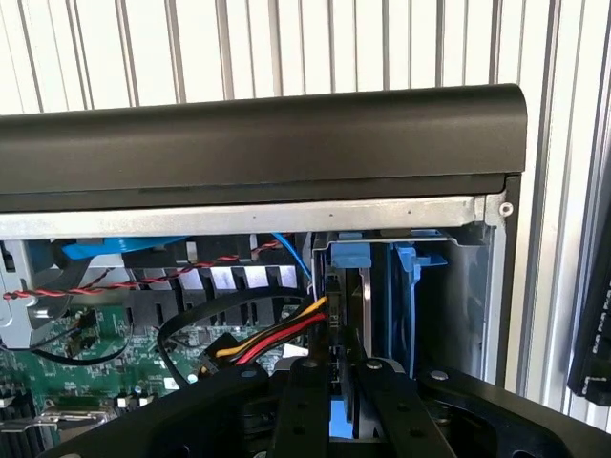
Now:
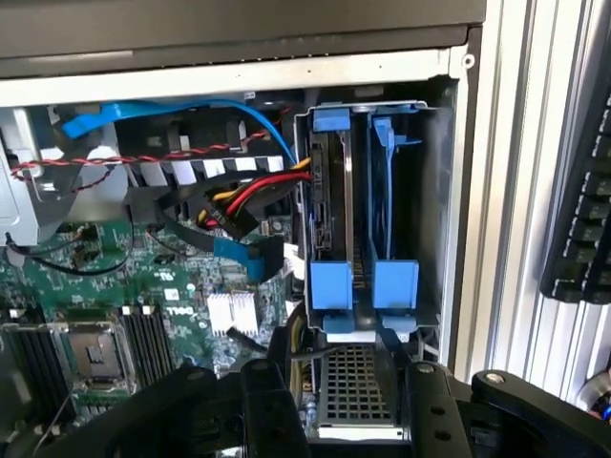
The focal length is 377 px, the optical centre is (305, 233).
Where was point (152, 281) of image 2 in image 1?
[151, 370]
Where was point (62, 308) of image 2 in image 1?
[53, 395]
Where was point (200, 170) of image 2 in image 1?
[206, 275]
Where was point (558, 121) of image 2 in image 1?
[578, 212]
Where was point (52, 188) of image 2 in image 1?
[46, 315]
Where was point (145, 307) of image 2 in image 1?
[142, 399]
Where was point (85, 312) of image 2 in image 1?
[78, 400]
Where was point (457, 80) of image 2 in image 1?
[494, 227]
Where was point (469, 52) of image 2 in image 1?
[506, 200]
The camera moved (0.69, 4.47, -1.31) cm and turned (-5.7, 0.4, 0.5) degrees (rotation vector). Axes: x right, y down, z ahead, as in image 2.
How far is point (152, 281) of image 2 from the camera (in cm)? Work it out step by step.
Match in image 1: (151, 370)
Lens distortion: small
With the camera's turn undone = (151, 370) rotated by (5.7, -0.4, -0.5) degrees = (154, 331)
Parallax in y = 331 − 281 = 50 px
Pixels from centre = 331 − 233 = 98 px
Depth = (focal length × move down − pixels from centre × move ahead) / parallax = (377 × 4.47 − 98 × (-1.31)) / 50 = (1685.19 − (-128.38)) / 50 = 1813.57 / 50 = 36.3 cm
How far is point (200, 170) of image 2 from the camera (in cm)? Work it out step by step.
Match in image 1: (206, 275)
Lens distortion: small
With the camera's turn undone = (206, 275) rotated by (5.7, -0.4, -0.5) degrees = (204, 238)
Parallax in y = 238 − 170 = 68 px
Pixels from centre = 238 − 233 = 5 px
Depth = (focal length × move down − pixels from centre × move ahead) / parallax = (377 × 4.47 − 5 × (-1.31)) / 68 = (1685.19 − (-6.55)) / 68 = 1691.74 / 68 = 24.9 cm
